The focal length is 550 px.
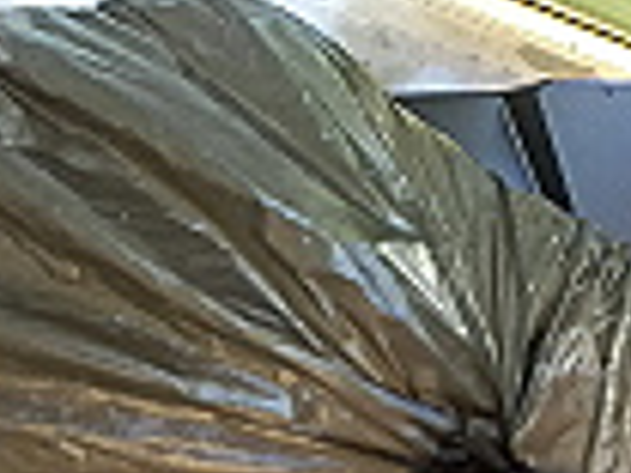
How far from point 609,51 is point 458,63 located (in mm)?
303

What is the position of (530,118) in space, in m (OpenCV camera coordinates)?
(0.232, -0.127, 0.569)

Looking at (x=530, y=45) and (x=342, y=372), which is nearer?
(x=342, y=372)

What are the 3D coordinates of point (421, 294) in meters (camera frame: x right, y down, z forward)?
(0.026, 0.014, 0.132)

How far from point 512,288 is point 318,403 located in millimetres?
54

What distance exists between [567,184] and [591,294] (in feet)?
1.46

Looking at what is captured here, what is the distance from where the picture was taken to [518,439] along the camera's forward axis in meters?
0.12

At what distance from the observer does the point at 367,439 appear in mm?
131

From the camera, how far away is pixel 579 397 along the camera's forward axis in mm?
122

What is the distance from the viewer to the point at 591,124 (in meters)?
0.56

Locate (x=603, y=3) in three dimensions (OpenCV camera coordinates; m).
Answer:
(0.517, -0.420, 0.933)

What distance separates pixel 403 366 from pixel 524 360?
0.03 meters

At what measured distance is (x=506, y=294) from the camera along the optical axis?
0.13m

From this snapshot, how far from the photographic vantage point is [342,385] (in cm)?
13.2

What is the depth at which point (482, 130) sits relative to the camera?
57.7cm

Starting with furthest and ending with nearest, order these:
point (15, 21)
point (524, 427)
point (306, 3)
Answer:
point (306, 3), point (15, 21), point (524, 427)

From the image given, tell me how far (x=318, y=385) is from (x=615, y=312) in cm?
7.7

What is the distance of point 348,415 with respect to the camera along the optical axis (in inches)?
5.16

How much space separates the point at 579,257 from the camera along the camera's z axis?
143 mm

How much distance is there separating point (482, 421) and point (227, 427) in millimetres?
57

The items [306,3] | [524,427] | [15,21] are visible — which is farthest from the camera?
[306,3]

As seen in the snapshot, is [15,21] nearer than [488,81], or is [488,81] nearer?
[15,21]

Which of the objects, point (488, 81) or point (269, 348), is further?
point (488, 81)
